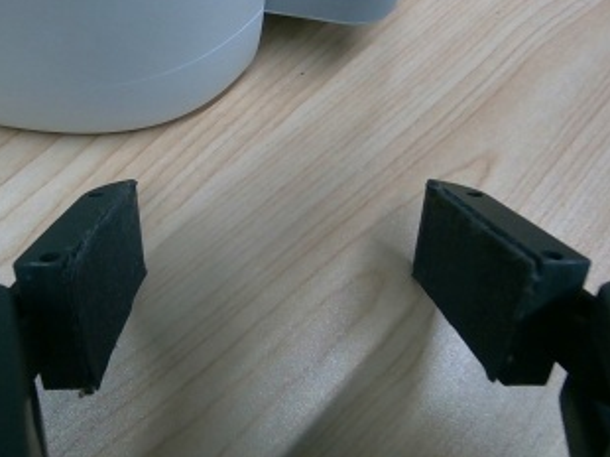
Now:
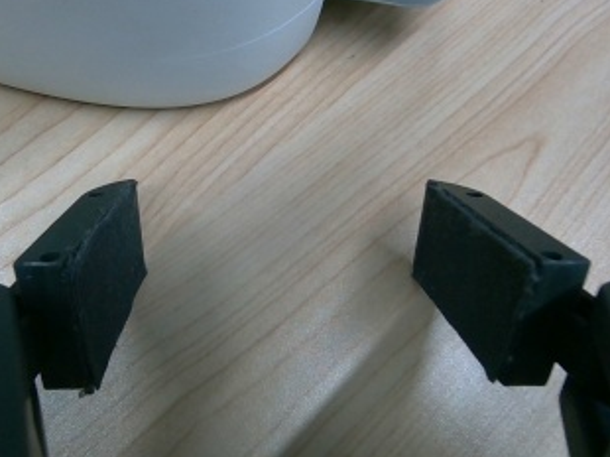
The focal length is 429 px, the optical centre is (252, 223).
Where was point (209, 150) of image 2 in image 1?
[149, 177]
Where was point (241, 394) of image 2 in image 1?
[171, 437]
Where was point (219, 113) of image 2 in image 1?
[161, 137]
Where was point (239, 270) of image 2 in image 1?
[174, 304]
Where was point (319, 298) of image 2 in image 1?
[257, 332]
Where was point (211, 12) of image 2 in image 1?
[135, 40]
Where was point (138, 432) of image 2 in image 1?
out of view
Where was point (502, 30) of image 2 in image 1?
[457, 43]
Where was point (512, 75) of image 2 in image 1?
[465, 90]
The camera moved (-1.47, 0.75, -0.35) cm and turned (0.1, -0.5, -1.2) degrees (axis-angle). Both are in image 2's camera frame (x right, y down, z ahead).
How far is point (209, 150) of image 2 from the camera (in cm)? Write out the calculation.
Match in image 1: (149, 177)
Lens distortion: small
With the camera's turn undone = (149, 177) rotated by (-0.1, 0.5, 1.2) degrees = (154, 176)
Disparity in x = 154 - 209 = -55 px
Pixels from centre = 154 - 252 = -98 px
Depth = (focal length × move right - pixels from centre × move ahead) / disparity = (429 × (-1.47) - (-98) × (-0.35)) / (-55) = (-630.63 - 34.3) / (-55) = -664.93 / (-55) = 12.1 cm
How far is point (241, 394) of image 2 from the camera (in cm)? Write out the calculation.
Match in image 1: (171, 437)
Lens distortion: small
With the camera's turn undone = (171, 437) rotated by (-0.1, 0.5, 1.2) degrees = (170, 436)
Disparity in x = 170 - 241 = -71 px
Pixels from centre = 170 - 252 = -82 px
Depth = (focal length × move right - pixels from centre × move ahead) / disparity = (429 × (-1.47) - (-82) × (-0.35)) / (-71) = (-630.63 - 28.7) / (-71) = -659.33 / (-71) = 9.3 cm
